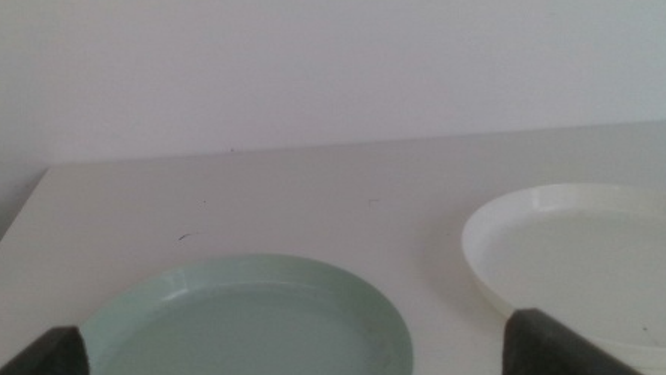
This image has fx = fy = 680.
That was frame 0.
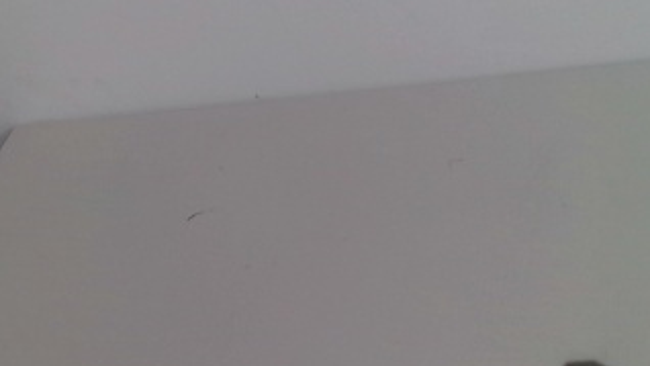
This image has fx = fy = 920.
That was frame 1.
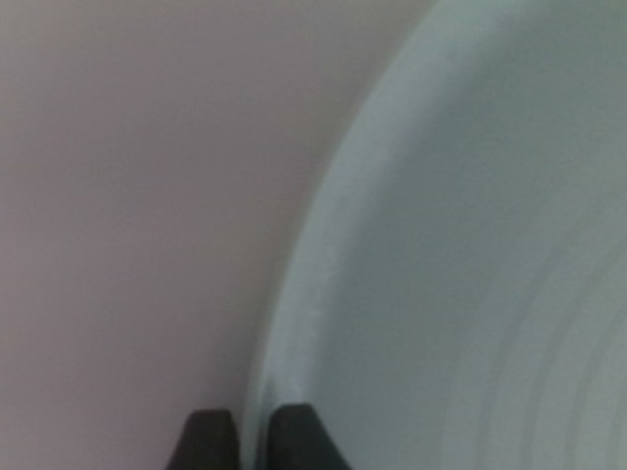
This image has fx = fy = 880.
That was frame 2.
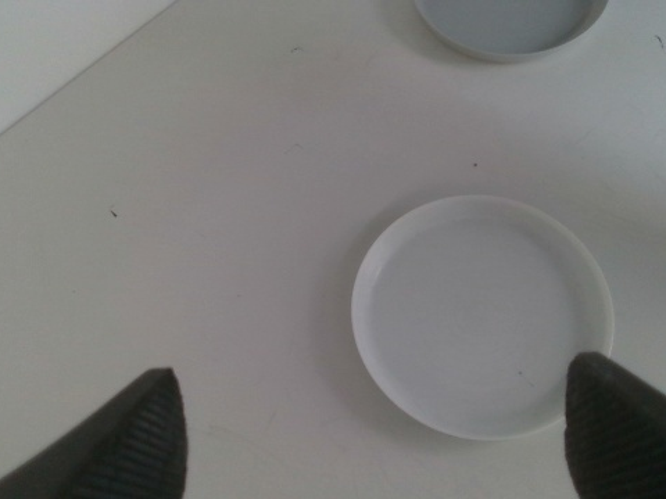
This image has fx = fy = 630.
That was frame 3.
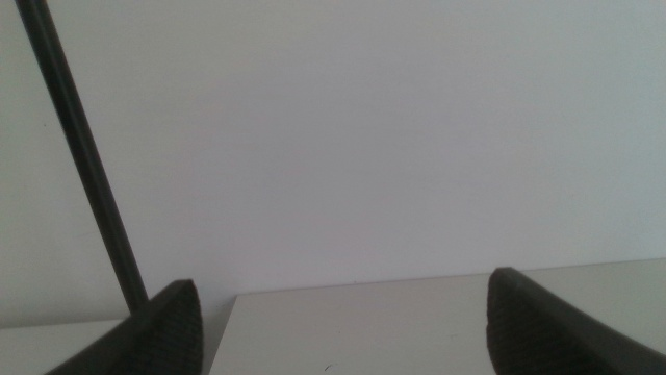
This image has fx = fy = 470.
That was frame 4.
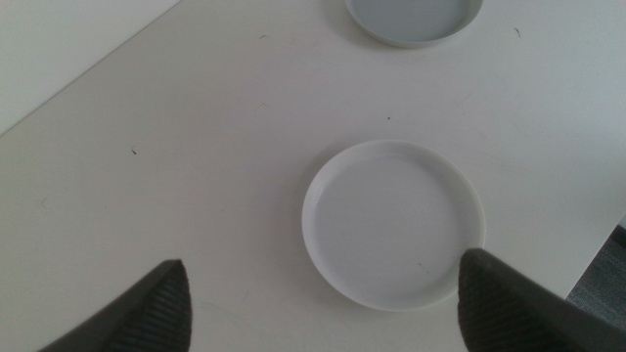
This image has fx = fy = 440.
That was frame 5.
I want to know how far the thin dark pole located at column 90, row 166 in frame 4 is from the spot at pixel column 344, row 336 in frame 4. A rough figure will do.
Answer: Roughly 36 cm.
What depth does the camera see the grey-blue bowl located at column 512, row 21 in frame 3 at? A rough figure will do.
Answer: Roughly 60 cm.
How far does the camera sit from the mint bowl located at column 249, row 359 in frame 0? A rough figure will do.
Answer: Roughly 38 cm.
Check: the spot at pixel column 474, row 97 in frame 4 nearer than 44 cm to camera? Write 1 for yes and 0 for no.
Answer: 0
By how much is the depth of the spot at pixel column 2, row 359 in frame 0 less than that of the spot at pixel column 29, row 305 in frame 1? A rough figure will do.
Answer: 7 cm.
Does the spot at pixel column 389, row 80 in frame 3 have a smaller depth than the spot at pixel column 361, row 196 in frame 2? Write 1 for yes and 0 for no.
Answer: 0
